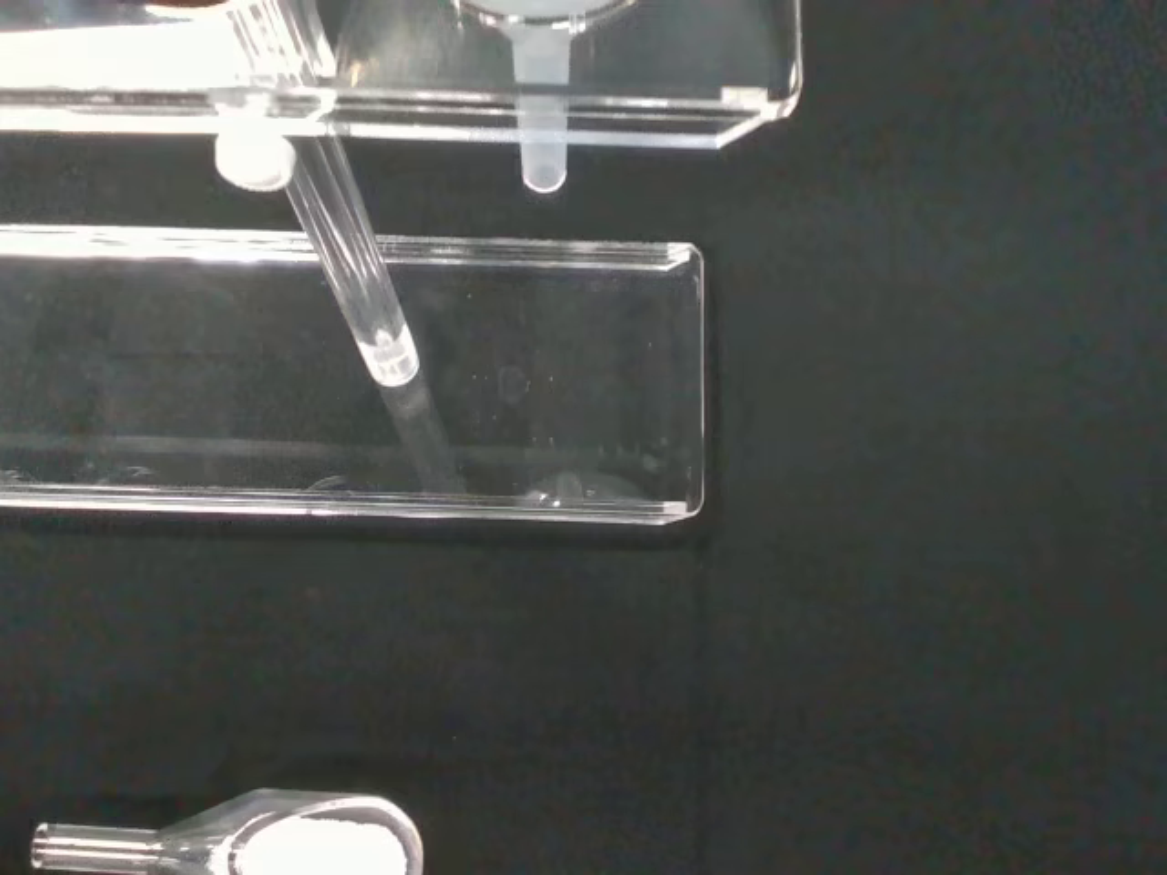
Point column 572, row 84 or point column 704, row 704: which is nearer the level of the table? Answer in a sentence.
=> It's point column 704, row 704.
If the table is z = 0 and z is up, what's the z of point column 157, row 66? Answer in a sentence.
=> Its height is 7.2 inches.
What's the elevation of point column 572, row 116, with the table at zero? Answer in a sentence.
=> It's 7.2 inches up.
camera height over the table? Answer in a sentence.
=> It's 12.9 inches up.
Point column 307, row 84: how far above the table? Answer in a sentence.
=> Its height is 7.2 inches.
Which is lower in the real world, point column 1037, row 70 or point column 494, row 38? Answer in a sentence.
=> It's point column 1037, row 70.
